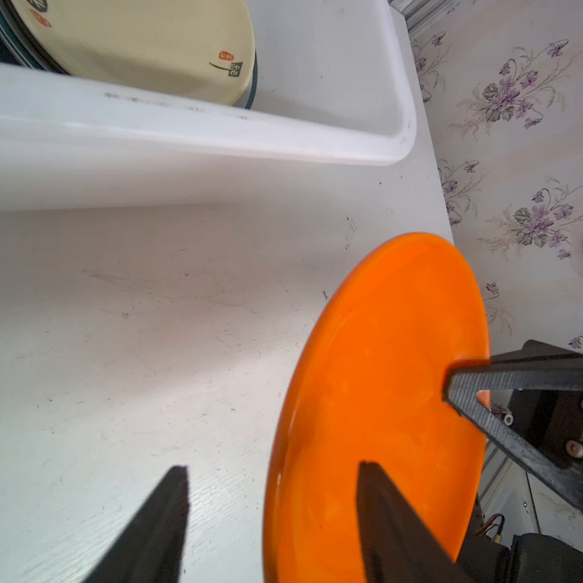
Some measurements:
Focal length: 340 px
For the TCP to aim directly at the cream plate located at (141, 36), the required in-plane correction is 93mm to the left and 129mm up.
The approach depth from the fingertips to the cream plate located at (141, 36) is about 216mm.
